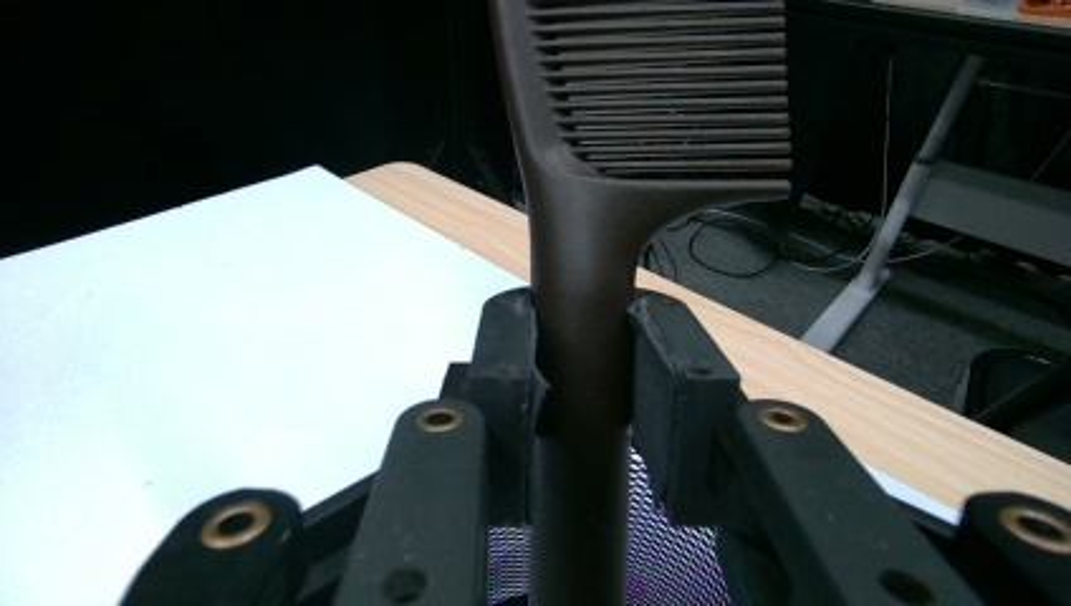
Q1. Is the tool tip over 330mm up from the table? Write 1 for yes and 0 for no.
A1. 0

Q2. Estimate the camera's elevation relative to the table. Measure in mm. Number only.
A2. 222

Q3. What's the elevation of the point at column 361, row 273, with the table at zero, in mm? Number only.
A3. 0

